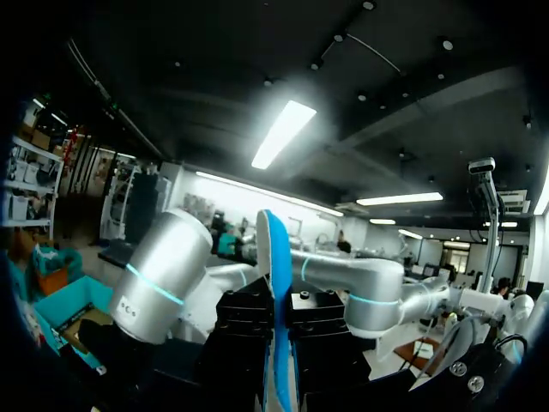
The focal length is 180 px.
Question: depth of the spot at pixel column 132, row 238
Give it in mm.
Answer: 1339 mm

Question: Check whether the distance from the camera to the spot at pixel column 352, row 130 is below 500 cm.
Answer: Yes

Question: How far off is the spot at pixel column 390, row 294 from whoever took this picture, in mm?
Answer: 316 mm

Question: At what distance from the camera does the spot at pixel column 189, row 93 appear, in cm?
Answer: 233.6 cm

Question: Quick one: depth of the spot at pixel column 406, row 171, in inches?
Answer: 120.0 in

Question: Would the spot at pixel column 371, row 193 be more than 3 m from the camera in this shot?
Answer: Yes

